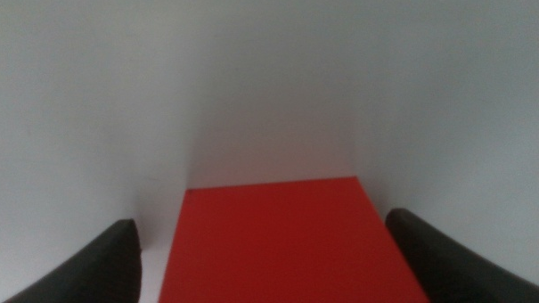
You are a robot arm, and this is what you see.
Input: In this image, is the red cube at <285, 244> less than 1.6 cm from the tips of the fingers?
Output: No.
